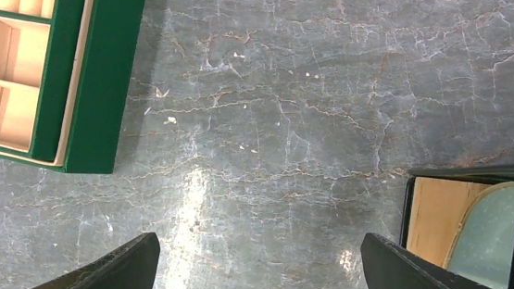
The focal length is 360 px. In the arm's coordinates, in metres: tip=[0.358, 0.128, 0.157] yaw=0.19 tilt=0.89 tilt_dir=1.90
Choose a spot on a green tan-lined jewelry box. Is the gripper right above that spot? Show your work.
Green tan-lined jewelry box: at (55, 30)
Spot straight below the gripper: (290, 218)
Error right in the image ≈ -0.141 m
Error up in the image ≈ 0.124 m
Image right, in the arm's axes = (cos(yaw), sin(yaw)) = (cos(0.19), sin(0.19)) = (0.982, 0.189)
Image up, in the arm's axes = (-sin(yaw), cos(yaw)) = (-0.189, 0.982)
Move = error right · image right + error up · image up = -0.141 · (0.982, 0.189) + 0.124 · (-0.189, 0.982) = (-0.162, 0.095) m
Goal = tip + move = (0.358, 0.128) + (-0.162, 0.095) = (0.196, 0.223) m
Distance to move = √((-0.162)² + 0.095²) = 0.188 m
Lined up (within 0.02 m)? 0.188 ≥ 0.02, so no
